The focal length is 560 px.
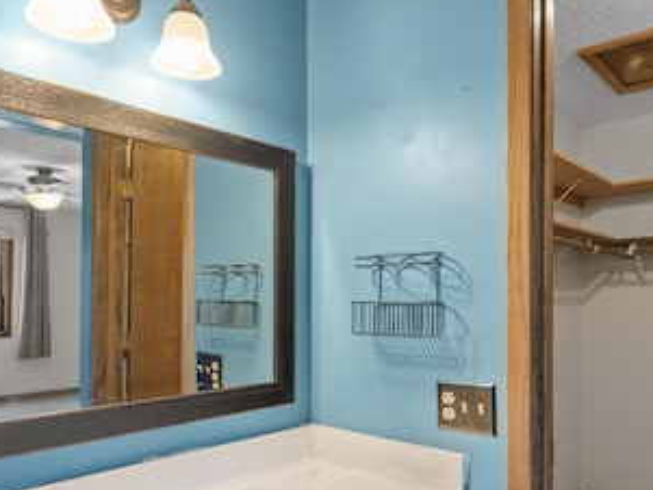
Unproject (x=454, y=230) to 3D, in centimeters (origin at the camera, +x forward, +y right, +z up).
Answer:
(147, 35, 3)

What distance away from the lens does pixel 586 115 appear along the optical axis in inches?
137

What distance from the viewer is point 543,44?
4.64ft

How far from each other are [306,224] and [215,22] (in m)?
0.62

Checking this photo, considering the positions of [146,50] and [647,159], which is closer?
[146,50]

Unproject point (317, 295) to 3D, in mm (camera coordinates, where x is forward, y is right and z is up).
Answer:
(1815, -20, -175)

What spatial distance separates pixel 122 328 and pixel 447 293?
2.75ft

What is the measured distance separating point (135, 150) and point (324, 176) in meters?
0.59

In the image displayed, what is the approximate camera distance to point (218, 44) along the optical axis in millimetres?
1672

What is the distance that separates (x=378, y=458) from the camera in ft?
5.05

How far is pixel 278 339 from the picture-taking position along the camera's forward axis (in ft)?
5.65

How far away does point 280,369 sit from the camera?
1.71 m

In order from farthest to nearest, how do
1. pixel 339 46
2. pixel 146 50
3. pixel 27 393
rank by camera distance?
pixel 339 46 → pixel 146 50 → pixel 27 393

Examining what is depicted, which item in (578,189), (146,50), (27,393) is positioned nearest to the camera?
(27,393)

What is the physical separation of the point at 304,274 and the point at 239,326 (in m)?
0.30

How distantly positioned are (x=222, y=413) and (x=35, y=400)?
0.48 meters

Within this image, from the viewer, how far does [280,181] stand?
1783 millimetres

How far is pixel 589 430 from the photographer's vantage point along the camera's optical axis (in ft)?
11.2

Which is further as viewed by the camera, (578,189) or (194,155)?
(578,189)

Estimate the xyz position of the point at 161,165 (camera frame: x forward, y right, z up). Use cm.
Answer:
(153, -42, 19)

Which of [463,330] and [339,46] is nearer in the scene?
[463,330]

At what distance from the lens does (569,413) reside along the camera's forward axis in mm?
3318

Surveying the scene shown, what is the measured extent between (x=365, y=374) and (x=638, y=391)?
2.50m
